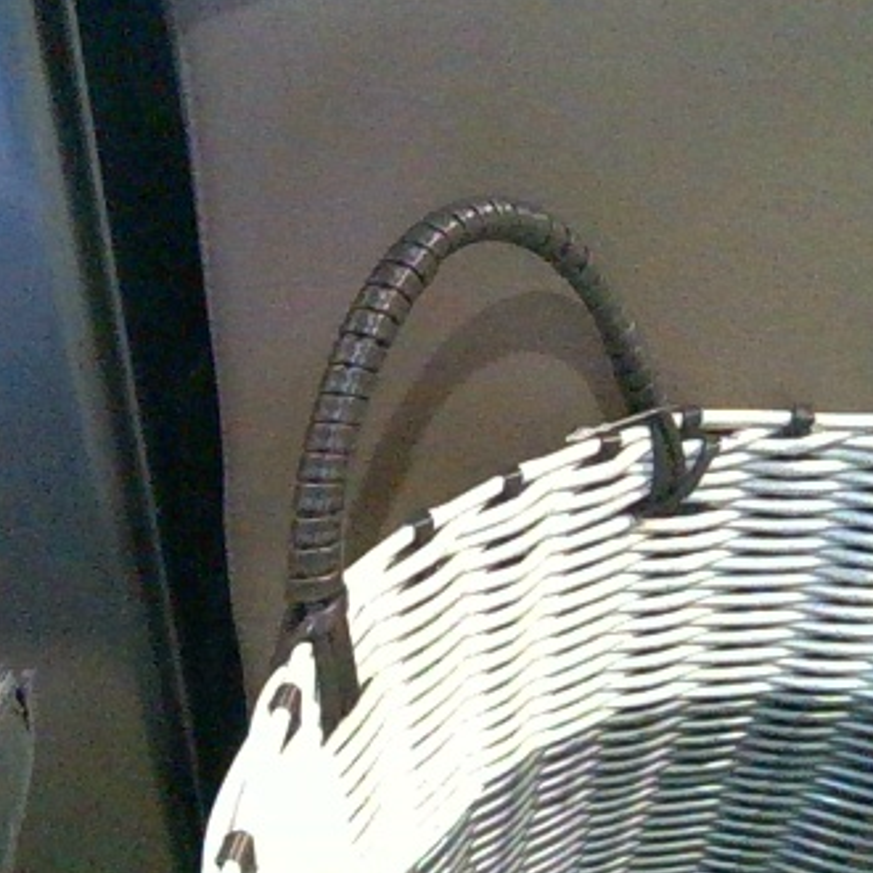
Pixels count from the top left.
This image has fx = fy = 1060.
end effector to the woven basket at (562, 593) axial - 7.3 in
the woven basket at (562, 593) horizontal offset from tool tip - right by 2.2 in
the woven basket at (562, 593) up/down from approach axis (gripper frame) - down by 5.2 in
